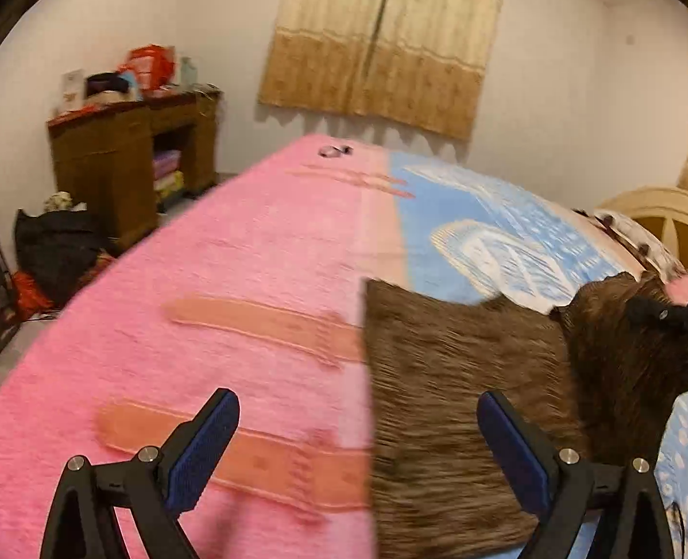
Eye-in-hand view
<question>Say the depth of the spot at pixel (235,155). Measure in cm. Reply in plain English.</question>
<answer>About 202.7cm from the camera.</answer>
<question>Distance, the spot at pixel (312,527) to the spot at pixel (235,155) (cm)? Reply in plain English.</question>
<answer>Approximately 234.3cm.</answer>
<question>Camera distance of the spot at pixel (312,527) (cm)? Reply in plain English.</question>
<answer>I'd say 11.9cm.</answer>
<question>Depth to the spot at pixel (116,227), please. Measure in cm. Reply in plain English.</question>
<answer>Its depth is about 112.6cm.</answer>
